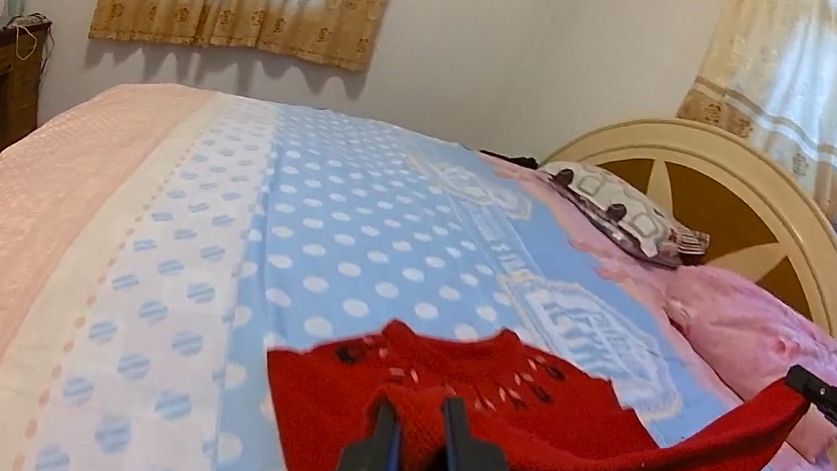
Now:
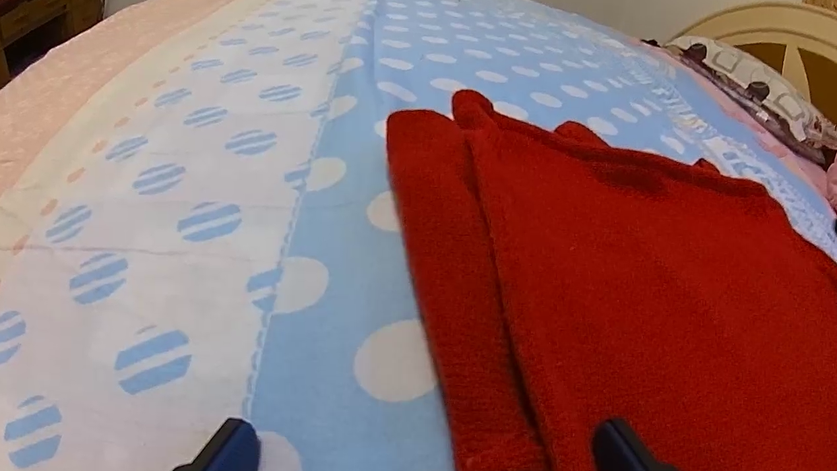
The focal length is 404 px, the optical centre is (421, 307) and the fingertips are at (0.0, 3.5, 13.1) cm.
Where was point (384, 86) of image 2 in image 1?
[270, 294]
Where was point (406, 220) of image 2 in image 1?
[279, 417]
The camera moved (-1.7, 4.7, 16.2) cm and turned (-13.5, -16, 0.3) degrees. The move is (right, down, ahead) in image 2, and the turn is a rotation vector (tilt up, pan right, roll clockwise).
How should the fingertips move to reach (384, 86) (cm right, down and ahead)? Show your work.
Match in image 1: (270, 294)
Lens distortion: too large to triangulate
Estimated depth ≈ 27.1 cm
Right of the camera ≈ -2.7 cm
Down from the camera ≈ -16.7 cm
Offset = (right, down, depth) - fingertips = (-2.7, -16.7, 27.1) - (0.0, 3.5, 13.1) = (-2.7, -20.2, 14.0) cm
If I closed now, would that point be between the fingertips? no
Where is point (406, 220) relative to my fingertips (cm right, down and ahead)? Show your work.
Match in image 1: (279, 417)
Lens distortion: too large to triangulate
Estimated depth ≈ 14.9 cm
Right of the camera = (x - centre x) · depth / focal length = (406 - 421) · 14.9 / 404 = -0.6 cm
Down from the camera = (y - centre y) · depth / focal length = (220 - 307) · 14.9 / 404 = -3.2 cm
Offset = (right, down, depth) - fingertips = (-0.6, -3.2, 14.9) - (0.0, 3.5, 13.1) = (-0.6, -6.7, 1.8) cm
If I closed now, would that point be between the fingertips? no
